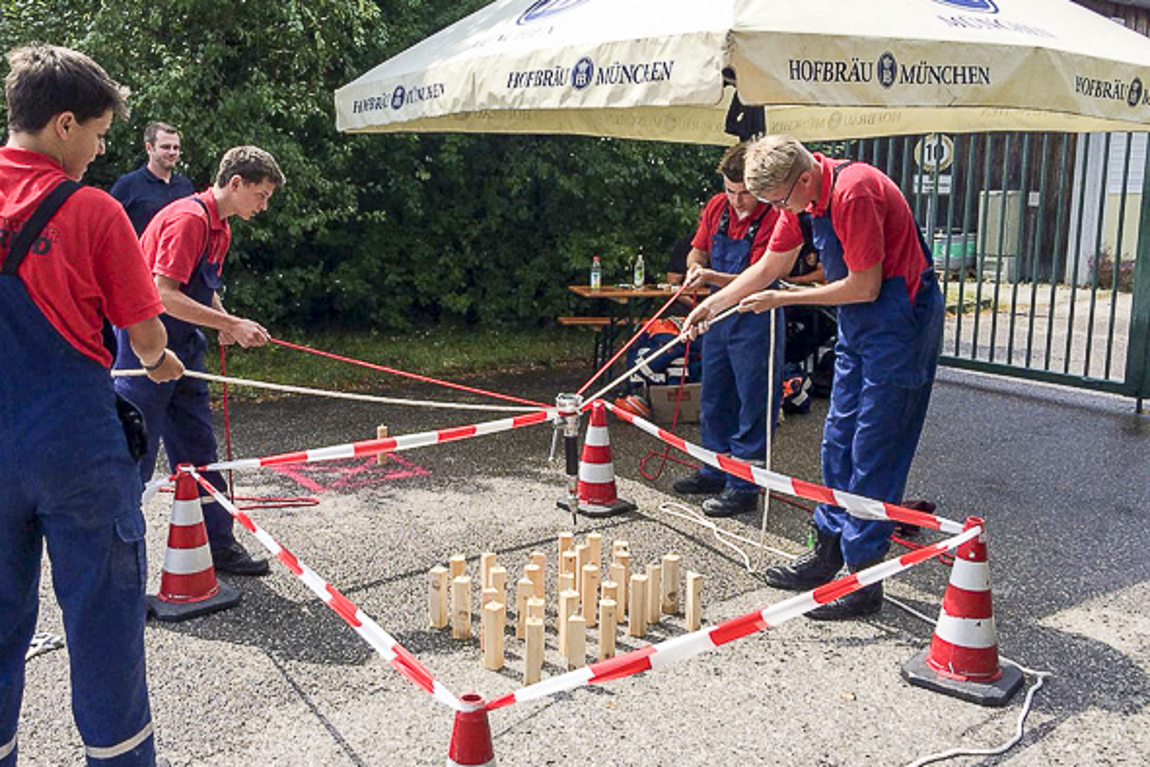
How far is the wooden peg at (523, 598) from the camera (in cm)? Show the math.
Edges: (523, 576), (520, 621)
True size ≈ 17.6 cm
Apparent size = √((523 − 520)² + (621 − 576)²) = 45 px
Focal length ≈ 1040 px
Distance from the camera = focal length × true size / apparent size = 1040 × 17.6 / 45 = 406.8 cm
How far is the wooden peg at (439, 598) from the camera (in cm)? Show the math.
Edges: (438, 565), (437, 630)
True size ≈ 26.7 cm
Apparent size = √((438 − 437)² + (630 − 565)²) = 65 px
Distance from the camera = focal length × true size / apparent size = 1040 × 26.7 / 65 = 427.2 cm
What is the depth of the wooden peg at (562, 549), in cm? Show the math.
Edges: (565, 530), (565, 571)
True size ≈ 17.8 cm
Apparent size = 571 − 530 = 41 px
Distance from the camera = focal length × true size / apparent size = 1040 × 17.8 / 41 = 451.5 cm
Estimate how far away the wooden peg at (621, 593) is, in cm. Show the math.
Edges: (620, 563), (618, 622)
True size ≈ 24.3 cm
Apparent size = √((620 − 618)² + (622 − 563)²) = 59 px
Distance from the camera = focal length × true size / apparent size = 1040 × 24.3 / 59 = 428.3 cm
